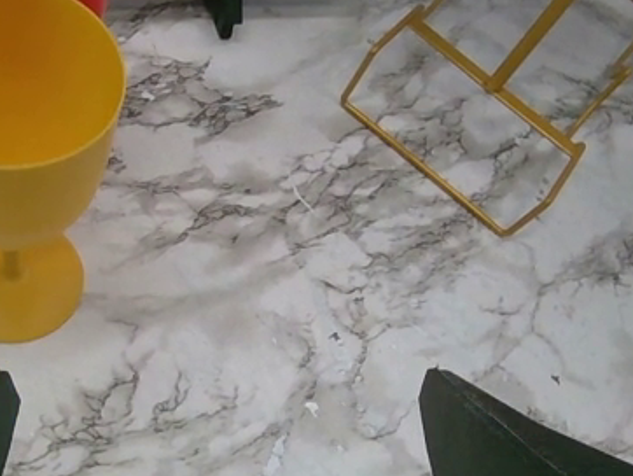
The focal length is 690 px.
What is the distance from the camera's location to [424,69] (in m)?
0.546

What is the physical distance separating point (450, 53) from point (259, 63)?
0.429 feet

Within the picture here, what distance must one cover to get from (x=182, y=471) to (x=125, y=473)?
0.030 meters

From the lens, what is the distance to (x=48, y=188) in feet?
0.736

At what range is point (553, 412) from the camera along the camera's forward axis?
0.440 meters

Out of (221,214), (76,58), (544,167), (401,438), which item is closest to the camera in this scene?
(76,58)

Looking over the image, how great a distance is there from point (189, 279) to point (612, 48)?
458 mm

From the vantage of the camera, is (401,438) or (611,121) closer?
(401,438)

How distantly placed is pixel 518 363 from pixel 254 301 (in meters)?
0.178

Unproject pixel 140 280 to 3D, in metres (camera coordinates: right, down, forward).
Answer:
(-0.100, 0.024, 0.382)

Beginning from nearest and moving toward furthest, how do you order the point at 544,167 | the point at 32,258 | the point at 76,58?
1. the point at 76,58
2. the point at 32,258
3. the point at 544,167

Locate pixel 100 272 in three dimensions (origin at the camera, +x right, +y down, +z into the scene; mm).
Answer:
(-122, 19, 376)

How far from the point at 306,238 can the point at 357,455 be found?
0.448 ft

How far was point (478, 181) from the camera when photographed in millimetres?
510

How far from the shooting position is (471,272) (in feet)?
1.542

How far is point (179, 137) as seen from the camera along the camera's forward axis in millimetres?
438

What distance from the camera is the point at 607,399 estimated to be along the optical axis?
0.460m

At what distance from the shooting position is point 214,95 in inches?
18.23

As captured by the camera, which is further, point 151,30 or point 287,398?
point 151,30

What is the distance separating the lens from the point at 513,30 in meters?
0.606

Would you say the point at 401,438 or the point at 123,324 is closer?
the point at 123,324

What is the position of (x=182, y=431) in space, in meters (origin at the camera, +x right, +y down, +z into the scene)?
(-0.071, 0.102, 0.351)

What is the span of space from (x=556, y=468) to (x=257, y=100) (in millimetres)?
409
